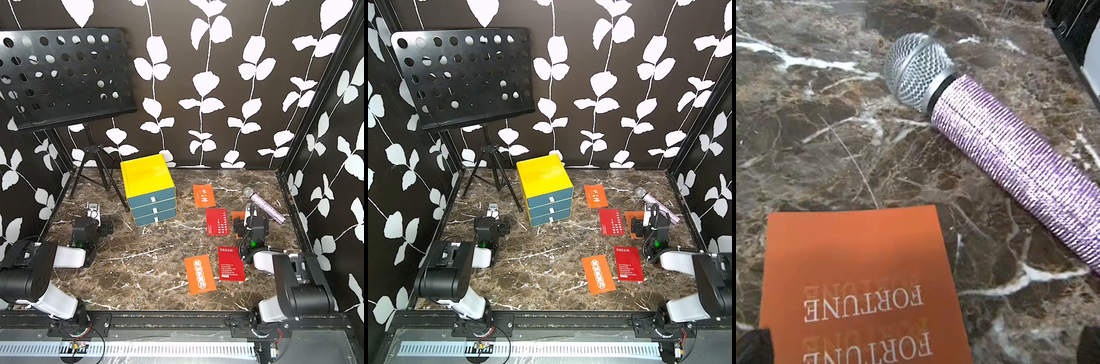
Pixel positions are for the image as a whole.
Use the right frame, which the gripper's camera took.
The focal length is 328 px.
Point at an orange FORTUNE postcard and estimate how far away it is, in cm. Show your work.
Position in the image: (861, 312)
Endpoints: (760, 324), (963, 324)
Size in the image = 963 − 760 = 203 px
True size ≈ 10.2 cm
Depth = focal length × true size / size in the image = 328 × 10.2 / 203 = 16.5 cm
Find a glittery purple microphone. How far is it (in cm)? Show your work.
Position in the image: (1039, 172)
Endpoints: (1019, 204), (1062, 156)
Size in the image = √((1062 − 1019)² + (204 − 156)²) = 64 px
True size ≈ 4.1 cm
Depth = focal length × true size / size in the image = 328 × 4.1 / 64 = 21.0 cm
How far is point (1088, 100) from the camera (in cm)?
33.2
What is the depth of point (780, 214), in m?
0.190
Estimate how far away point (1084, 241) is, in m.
0.209
